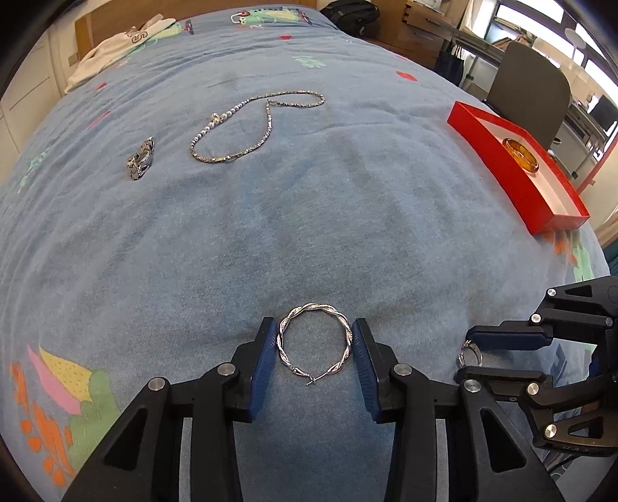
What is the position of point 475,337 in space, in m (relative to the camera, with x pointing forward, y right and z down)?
(0.112, 0.095, 0.044)

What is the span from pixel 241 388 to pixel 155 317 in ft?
0.222

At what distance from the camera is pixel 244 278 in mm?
119

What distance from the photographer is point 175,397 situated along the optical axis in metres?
0.061

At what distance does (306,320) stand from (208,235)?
7.2 cm

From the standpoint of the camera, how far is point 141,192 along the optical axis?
5.26 inches

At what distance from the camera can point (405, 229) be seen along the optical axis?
0.141 metres

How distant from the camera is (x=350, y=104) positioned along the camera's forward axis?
21.1 cm

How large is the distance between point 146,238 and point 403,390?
0.506 ft

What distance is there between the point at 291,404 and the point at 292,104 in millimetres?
240

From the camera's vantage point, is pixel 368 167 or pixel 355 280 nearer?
pixel 355 280

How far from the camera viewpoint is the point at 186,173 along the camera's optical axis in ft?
0.468

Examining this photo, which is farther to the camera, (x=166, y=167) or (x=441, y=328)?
(x=166, y=167)

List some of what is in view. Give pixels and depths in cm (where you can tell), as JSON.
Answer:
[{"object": "twisted hoop", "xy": [315, 344]}, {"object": "red box", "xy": [518, 185]}, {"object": "necklace", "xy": [247, 128]}, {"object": "metal watch band", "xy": [141, 158]}, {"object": "amber bangle", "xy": [522, 153]}, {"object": "blue bedspread", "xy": [309, 216], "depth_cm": 13.8}]

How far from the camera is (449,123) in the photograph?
9.67 inches

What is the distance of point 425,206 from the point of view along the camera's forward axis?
0.151 meters

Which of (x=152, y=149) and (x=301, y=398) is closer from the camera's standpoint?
(x=301, y=398)

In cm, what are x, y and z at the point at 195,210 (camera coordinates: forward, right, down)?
(13.1, -7.3, -3.3)
